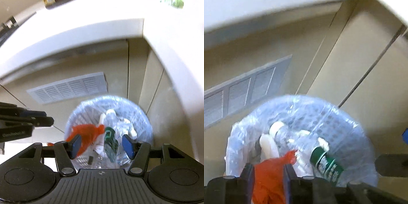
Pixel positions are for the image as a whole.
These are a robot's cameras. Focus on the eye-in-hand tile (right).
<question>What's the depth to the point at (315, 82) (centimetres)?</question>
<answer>42 centimetres</answer>
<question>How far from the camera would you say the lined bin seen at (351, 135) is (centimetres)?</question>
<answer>38 centimetres</answer>
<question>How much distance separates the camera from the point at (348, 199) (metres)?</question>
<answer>0.09 metres</answer>
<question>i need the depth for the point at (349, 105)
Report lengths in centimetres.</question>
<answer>38 centimetres</answer>
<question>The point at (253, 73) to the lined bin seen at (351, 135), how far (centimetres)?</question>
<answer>22 centimetres</answer>
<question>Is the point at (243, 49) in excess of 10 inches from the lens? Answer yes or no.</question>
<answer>no</answer>
